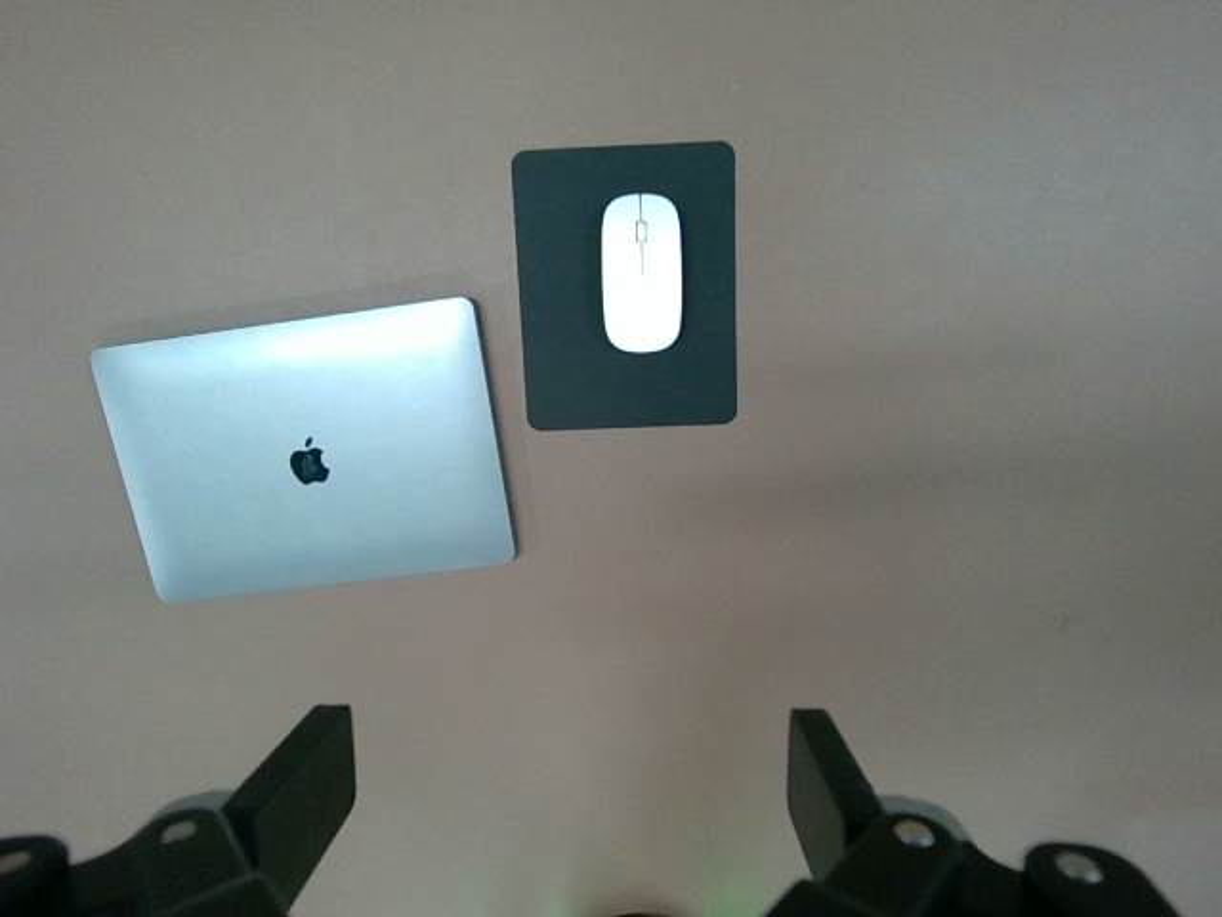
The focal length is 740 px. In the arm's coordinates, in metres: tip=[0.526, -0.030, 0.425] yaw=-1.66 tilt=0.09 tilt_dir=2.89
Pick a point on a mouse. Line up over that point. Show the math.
Mouse: at (642, 237)
Spot straight below the gripper: (612, 447)
Gap right in the picture ≈ 0.025 m
Gap up in the picture ≈ 0.157 m
Picture right, in the arm's axes = (cos(yaw), sin(yaw)) = (cos(-1.66), sin(-1.66)) = (-0.089, -0.996)
Picture up, in the arm's axes = (-sin(yaw), cos(yaw)) = (0.996, -0.089)
Move = gap right × picture right + gap up × picture up = 0.025 × (-0.089, -0.996) + 0.157 × (0.996, -0.089) = (0.154, -0.039) m
Goal = tip + move = (0.526, -0.030) + (0.154, -0.039) = (0.680, -0.069) m
Distance to move = √(0.154² + (-0.039)²) = 0.159 m
Lined up to begin with (within 0.02 m)? 0.159 ≥ 0.02, so no
